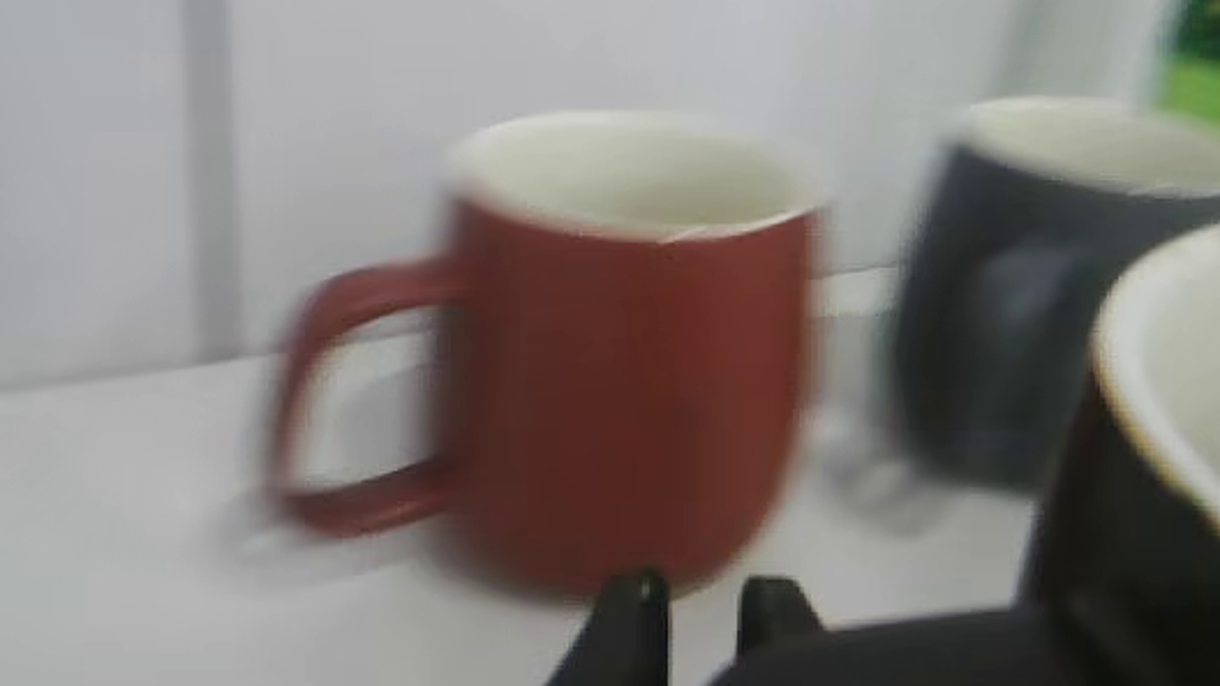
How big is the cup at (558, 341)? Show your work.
Real size ≈ 10.0 cm
Edge pixels: (315, 295), (803, 389)
Size in the image = √((803 − 315)² + (389 − 295)²) = 497 px
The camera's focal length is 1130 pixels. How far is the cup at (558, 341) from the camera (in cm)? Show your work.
Depth = focal length × real size ÷ size in the image = 1130 × 10.0 ÷ 497 = 22.7 cm
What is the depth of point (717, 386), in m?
0.22
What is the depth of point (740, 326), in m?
0.22
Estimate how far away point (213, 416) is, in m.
0.29
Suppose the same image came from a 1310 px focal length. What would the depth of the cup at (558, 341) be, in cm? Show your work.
Depth = focal length × real size ÷ size in the image = 1310 × 10.0 ÷ 497 = 26.4 cm
